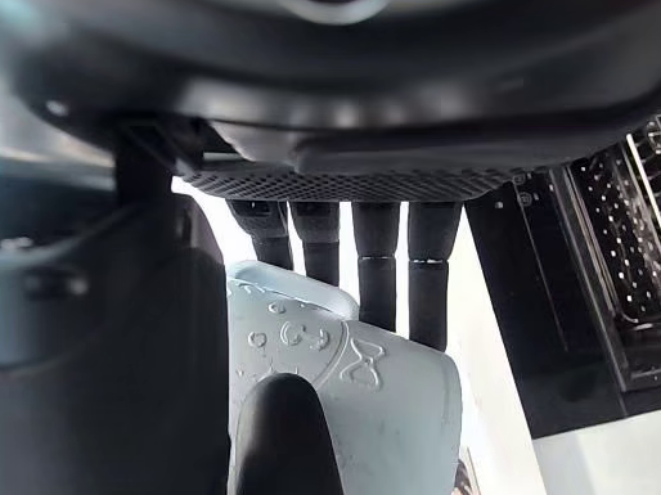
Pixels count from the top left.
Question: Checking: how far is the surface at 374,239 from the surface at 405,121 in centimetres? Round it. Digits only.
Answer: 8

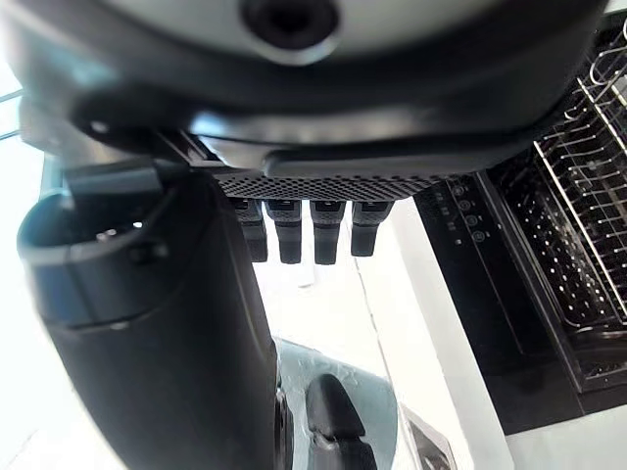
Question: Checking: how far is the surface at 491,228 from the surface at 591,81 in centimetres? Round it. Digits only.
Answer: 28

